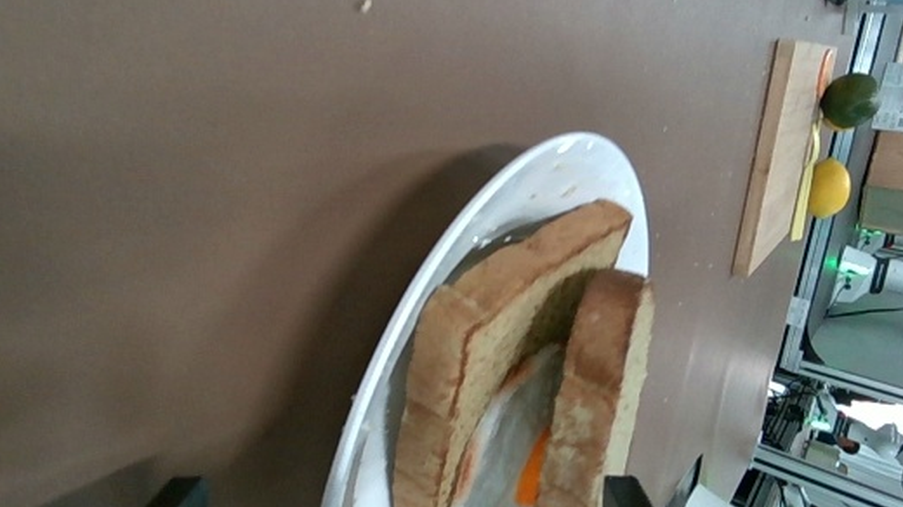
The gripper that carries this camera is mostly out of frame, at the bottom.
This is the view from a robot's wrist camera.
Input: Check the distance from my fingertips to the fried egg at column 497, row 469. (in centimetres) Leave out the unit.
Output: 7.5
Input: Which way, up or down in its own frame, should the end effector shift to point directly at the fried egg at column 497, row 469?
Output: down
